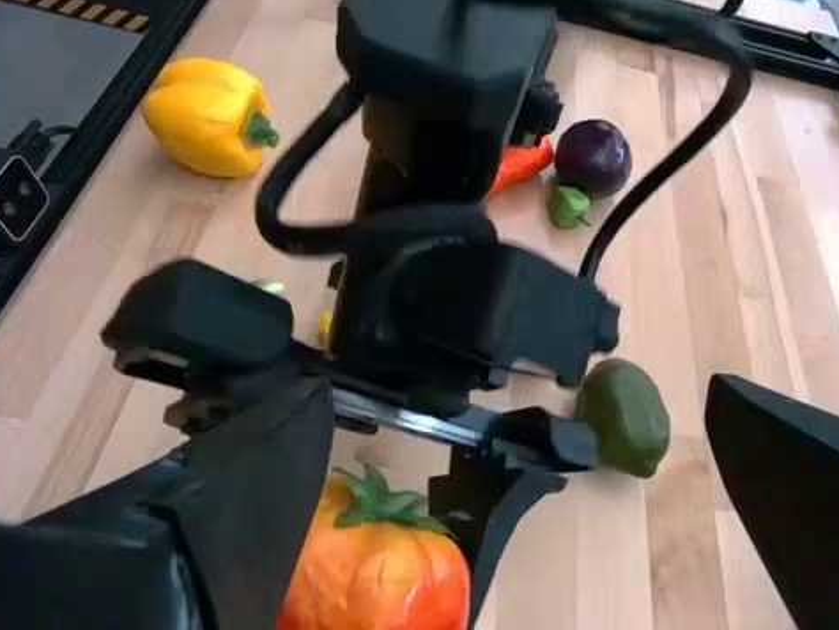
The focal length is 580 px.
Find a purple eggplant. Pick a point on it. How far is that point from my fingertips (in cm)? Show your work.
Where the fingertips would meet: pixel (511, 410), depth ≈ 10.9 cm
Purple eggplant: pixel (592, 154), depth ≈ 47.8 cm
Ahead = object depth − fingertip depth = 47.8 − 10.9 = 36.9 cm
Right of the fingertips ≈ 10.3 cm
Down from the fingertips ≈ -15.0 cm
Straight-line distance = √(ahead² + right² + down²) = √(36.9² + 10.3² + (-15.0)²) = 41.1 cm
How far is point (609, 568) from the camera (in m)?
0.342
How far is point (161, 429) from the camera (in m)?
0.339
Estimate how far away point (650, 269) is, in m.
0.479
